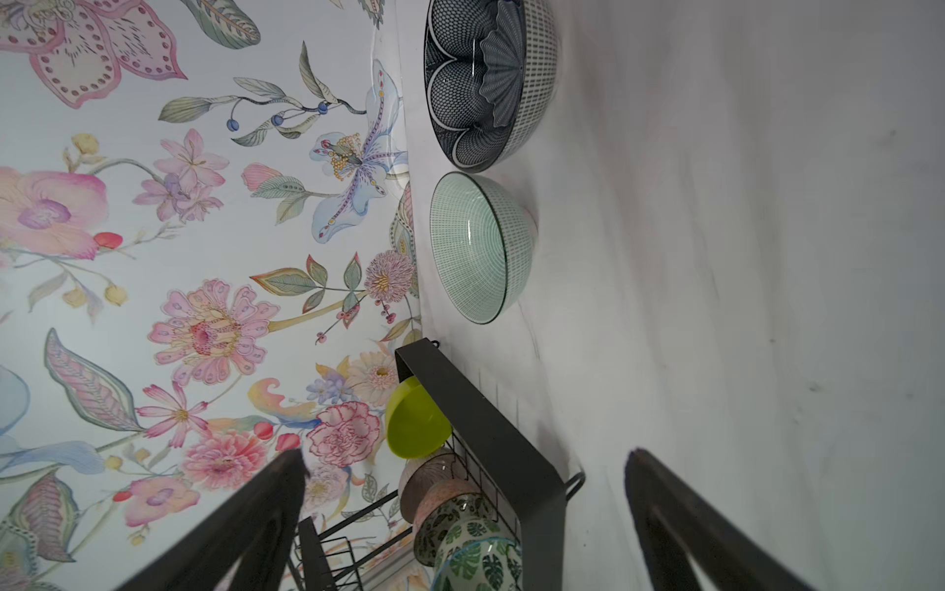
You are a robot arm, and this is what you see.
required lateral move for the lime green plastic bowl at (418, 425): Left.
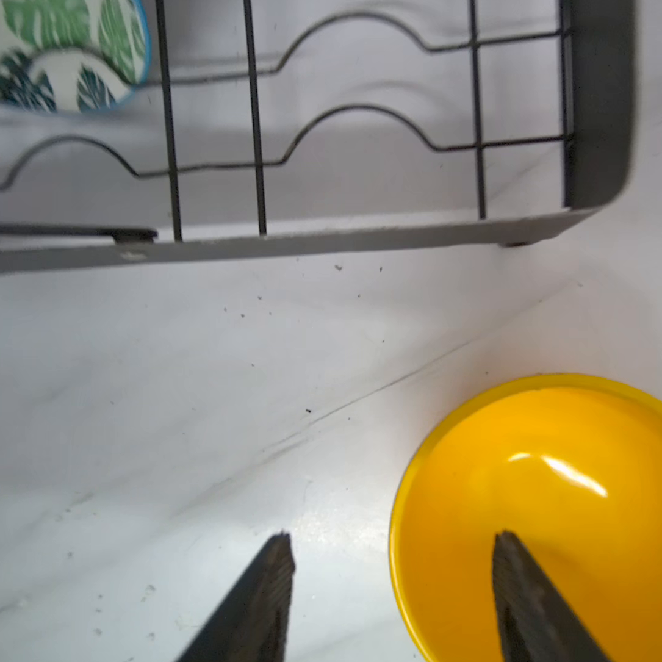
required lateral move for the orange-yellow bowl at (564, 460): Right.
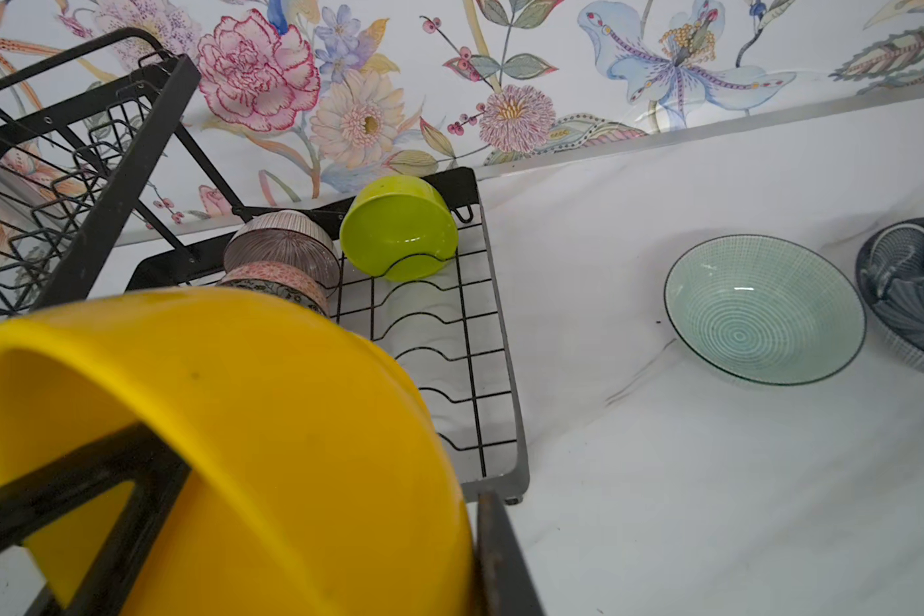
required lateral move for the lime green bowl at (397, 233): Left.
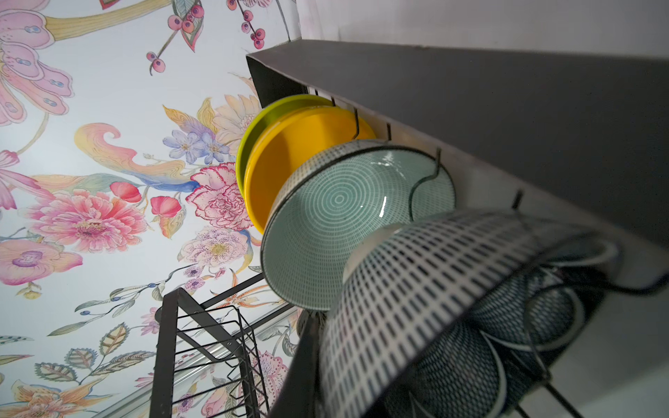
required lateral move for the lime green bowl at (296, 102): Left.
